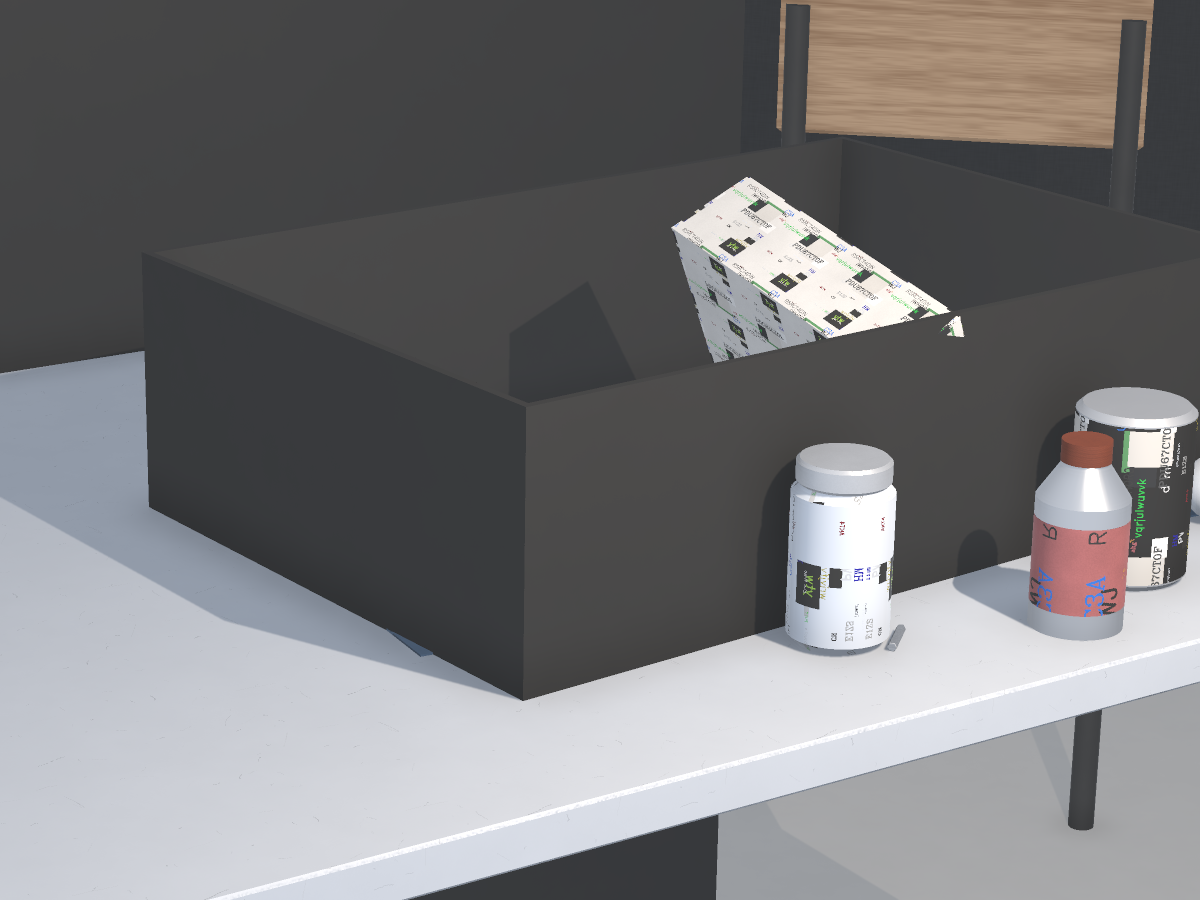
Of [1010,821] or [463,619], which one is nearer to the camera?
[463,619]

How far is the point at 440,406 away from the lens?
5.701ft

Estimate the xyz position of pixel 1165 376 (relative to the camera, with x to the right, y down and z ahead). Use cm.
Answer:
(36.2, -4.7, 200.4)

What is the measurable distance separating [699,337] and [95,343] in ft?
1.48

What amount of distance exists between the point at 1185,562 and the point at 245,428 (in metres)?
0.58

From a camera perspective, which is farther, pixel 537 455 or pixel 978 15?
pixel 978 15

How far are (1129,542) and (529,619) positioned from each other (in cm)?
40.3

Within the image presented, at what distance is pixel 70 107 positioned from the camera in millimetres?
2272

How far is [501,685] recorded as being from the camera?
68.53 inches

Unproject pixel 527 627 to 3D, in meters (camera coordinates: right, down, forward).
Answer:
(-0.040, 0.097, 1.715)

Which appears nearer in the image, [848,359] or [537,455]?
[537,455]

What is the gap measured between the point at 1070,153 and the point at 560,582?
2981 millimetres

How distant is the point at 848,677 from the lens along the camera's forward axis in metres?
1.77

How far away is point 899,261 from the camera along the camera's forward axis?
2.30 metres

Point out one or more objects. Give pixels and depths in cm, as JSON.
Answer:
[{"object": "jar", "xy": [841, 549], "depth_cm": 177.3}]

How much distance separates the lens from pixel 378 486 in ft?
5.91

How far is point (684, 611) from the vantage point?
70.36 inches

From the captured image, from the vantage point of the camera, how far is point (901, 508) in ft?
6.17
